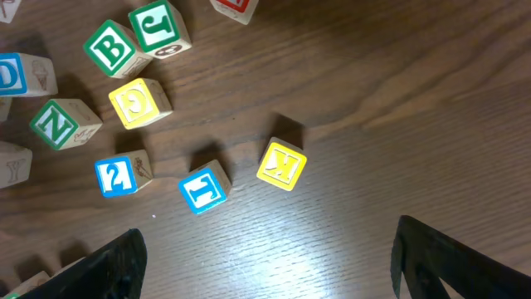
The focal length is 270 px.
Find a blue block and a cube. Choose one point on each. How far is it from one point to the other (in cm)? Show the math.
Blue block: at (114, 174), depth ≈ 21.0 cm
Cube: at (283, 163), depth ≈ 20.4 cm
Offset across the image ≈ 13.2 cm
Depth offset = 21.0 - 20.4 = 0.6 cm
Distance = √(offset across the image² + depth offset²) = √(13.2² + 0.6²) = 13.2 cm
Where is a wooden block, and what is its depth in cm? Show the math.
Pixel: (65, 124)
Opposite edges: (46, 104), (84, 142)
Size in the image = √((84 - 46)² + (142 - 104)²) = 54 px
Physical size ≈ 4.1 cm
Distance = focal length × physical size / size in the image = 270 × 4.1 / 54 = 20.5 cm
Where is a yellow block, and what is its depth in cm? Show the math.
Pixel: (137, 100)
Opposite edges: (117, 114), (163, 91)
Size in the image = √((163 - 117)² + (114 - 91)²) = 51 px
Physical size ≈ 3.9 cm
Distance = focal length × physical size / size in the image = 270 × 3.9 / 51 = 20.6 cm
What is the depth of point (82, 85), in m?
0.23
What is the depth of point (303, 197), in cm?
24.0
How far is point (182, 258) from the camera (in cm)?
25.4
